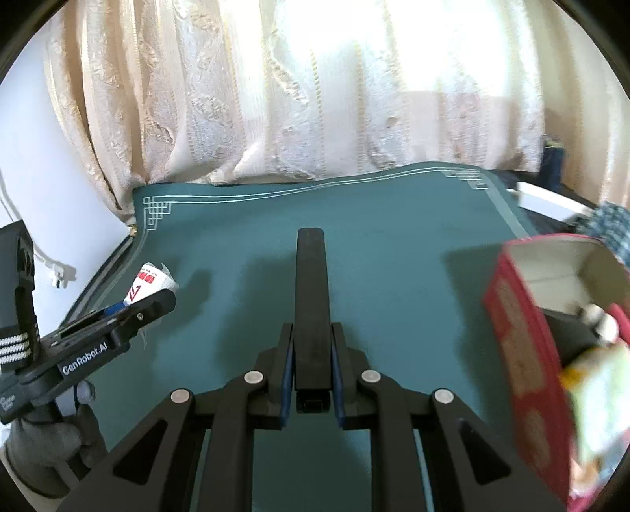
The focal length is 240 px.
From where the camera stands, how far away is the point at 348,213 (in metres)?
0.343

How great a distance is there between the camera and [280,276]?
27.9cm

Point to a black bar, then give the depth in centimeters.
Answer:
[310, 299], 11.4 centimeters

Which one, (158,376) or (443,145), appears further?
(443,145)

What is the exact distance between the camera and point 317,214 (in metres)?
0.361

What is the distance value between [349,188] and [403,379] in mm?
329

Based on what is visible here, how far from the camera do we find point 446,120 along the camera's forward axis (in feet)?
1.084

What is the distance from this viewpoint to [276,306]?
24.6cm

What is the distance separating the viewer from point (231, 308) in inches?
10.22

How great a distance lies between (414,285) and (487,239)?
0.414ft

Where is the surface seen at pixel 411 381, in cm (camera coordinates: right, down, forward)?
(7.6, 8.3, 15.5)

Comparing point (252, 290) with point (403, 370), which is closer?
point (403, 370)

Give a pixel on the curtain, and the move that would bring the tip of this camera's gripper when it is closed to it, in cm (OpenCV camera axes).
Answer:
(315, 98), offset (0.7, -30.1, 17.9)

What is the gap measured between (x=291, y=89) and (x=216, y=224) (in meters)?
0.281

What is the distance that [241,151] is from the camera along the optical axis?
16.68 inches

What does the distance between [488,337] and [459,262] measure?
9.3cm

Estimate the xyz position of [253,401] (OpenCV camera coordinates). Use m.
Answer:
(-0.018, 0.043, 0.069)

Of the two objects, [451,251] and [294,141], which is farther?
[294,141]

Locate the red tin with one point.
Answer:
(516,347)

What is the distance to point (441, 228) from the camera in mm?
269
